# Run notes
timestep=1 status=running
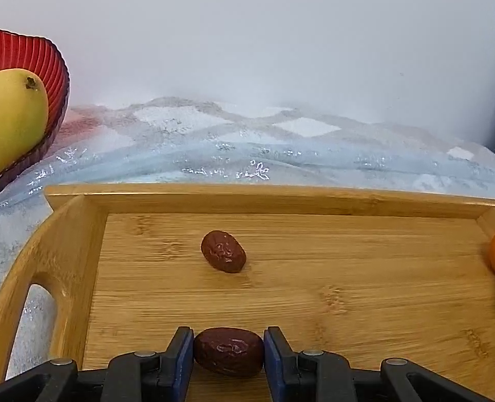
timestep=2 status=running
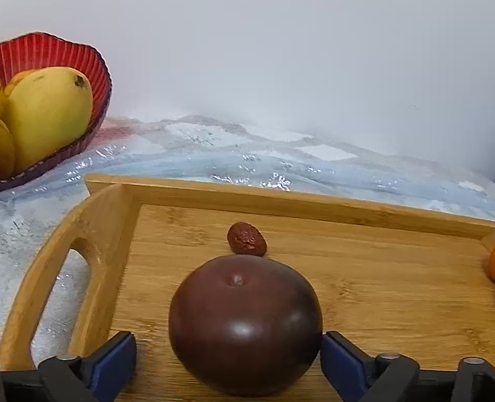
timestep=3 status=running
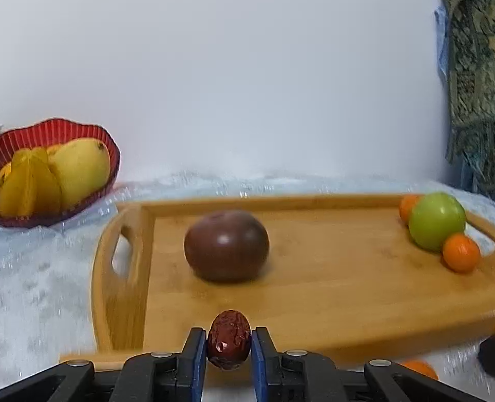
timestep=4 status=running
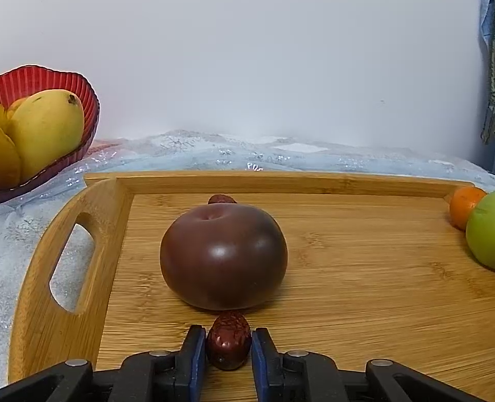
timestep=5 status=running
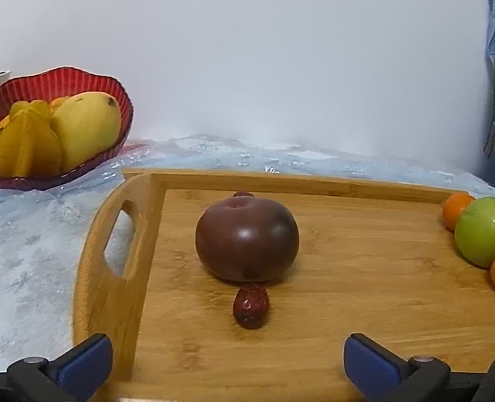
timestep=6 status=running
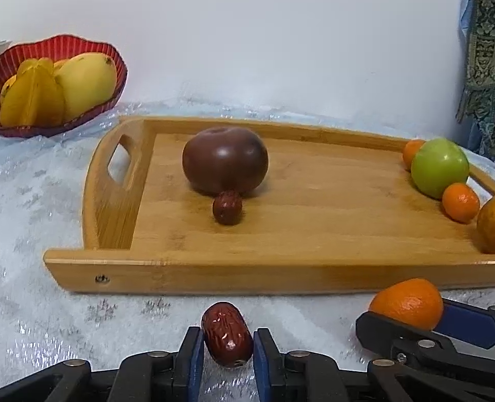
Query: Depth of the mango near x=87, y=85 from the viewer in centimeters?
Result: Approximately 41.5 cm.
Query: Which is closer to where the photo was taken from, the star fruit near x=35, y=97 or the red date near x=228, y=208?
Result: The red date.
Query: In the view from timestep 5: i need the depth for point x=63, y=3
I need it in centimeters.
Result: Approximately 54.0 cm.
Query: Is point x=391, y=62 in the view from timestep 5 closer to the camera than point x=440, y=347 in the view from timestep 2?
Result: No.
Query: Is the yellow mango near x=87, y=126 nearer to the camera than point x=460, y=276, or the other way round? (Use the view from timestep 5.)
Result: Point x=460, y=276.
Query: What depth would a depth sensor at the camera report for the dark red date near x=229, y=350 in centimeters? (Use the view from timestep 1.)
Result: Approximately 14.3 cm.
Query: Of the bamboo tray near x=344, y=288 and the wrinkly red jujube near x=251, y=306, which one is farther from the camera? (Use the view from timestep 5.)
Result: The bamboo tray.
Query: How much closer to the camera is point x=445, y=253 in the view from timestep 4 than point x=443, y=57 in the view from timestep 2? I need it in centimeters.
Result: 28.4 cm.
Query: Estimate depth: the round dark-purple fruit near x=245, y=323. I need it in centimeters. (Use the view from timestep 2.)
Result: Approximately 13.1 cm.
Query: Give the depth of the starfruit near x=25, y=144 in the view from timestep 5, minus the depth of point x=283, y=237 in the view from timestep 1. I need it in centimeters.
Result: 9.0 cm.
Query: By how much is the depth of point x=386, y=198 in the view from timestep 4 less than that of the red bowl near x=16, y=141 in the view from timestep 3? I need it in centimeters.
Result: 17.6 cm.
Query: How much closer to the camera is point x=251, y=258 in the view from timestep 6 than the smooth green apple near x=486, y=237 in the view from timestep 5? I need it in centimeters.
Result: 6.8 cm.
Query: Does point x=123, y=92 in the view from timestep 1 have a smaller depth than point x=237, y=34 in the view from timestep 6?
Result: Yes.
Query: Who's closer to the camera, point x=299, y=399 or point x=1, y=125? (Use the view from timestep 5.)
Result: Point x=299, y=399.
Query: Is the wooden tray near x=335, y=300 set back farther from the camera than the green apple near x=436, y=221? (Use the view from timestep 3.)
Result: No.
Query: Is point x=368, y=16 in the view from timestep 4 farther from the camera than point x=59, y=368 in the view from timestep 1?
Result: Yes.
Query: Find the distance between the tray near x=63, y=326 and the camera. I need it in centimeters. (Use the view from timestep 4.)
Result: Approximately 15.3 cm.
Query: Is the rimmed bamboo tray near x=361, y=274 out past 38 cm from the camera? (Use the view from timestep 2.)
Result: No.
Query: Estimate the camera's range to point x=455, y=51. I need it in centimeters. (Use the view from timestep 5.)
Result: Approximately 64.8 cm.
